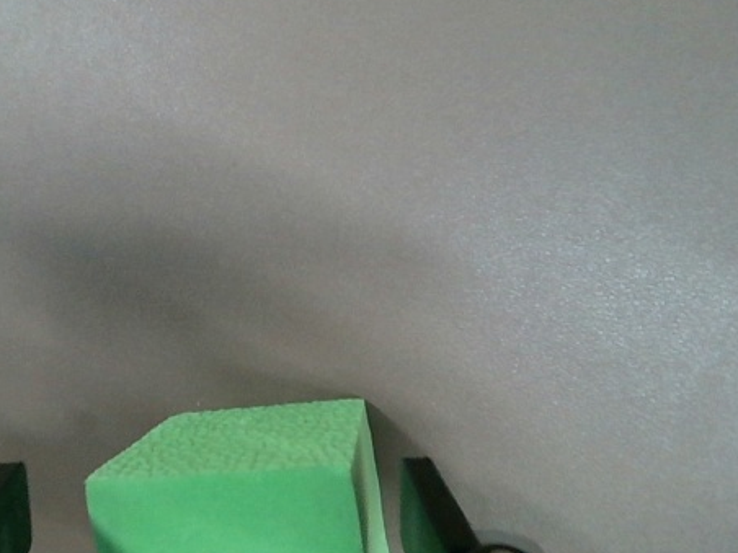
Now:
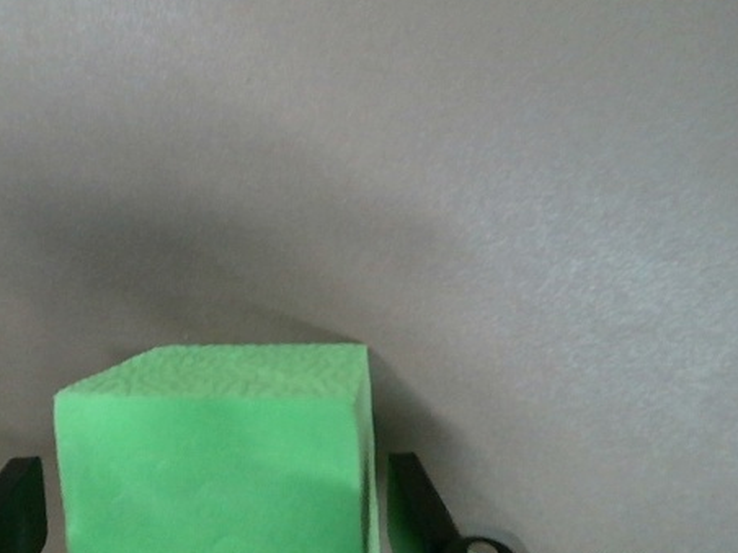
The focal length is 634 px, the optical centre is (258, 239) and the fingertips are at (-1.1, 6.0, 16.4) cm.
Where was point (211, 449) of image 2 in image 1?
[228, 520]
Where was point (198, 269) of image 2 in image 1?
[202, 319]
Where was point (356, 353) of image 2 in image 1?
[354, 410]
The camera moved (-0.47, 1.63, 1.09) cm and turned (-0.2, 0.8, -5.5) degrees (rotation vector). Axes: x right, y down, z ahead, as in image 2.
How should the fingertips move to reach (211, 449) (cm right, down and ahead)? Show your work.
Match in image 1: (228, 520)
Lens distortion: small
Without the rotation = (228, 520) rotated by (0.2, -0.8, 5.5) degrees = (193, 513)
Disparity in y = 513 − 449 = 64 px
Pixels from centre = 513 − 239 = 274 px
Depth = (focal length × move down − pixels from centre × move ahead) / disparity = (634 × 1.63 − 274 × 1.09) / 64 = (1033.42 − 298.66) / 64 = 734.76 / 64 = 11.5 cm
Right of the camera = (x − centre x) × depth / focal length = (211 − 258) × 11.5 / 634 = -0.9 cm
Down from the camera = (y − centre y) × depth / focal length = (449 − 239) × 11.5 / 634 = 3.8 cm
Offset = (right, down, depth) − fingertips = (-0.9, 3.8, 11.5) − (-1.1, 6.0, 16.4) = (0.2, -2.2, -4.9) cm
Between the fingers? no
